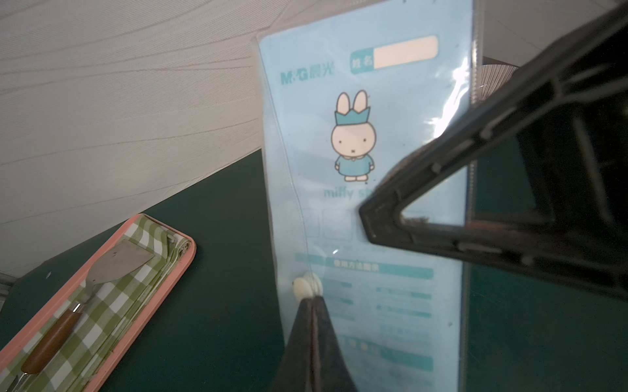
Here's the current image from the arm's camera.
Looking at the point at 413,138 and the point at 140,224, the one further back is the point at 140,224.
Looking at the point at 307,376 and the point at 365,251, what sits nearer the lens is the point at 307,376.
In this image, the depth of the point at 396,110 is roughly 3 in.
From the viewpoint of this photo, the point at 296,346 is 3 in away.
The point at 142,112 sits 16 in from the camera.
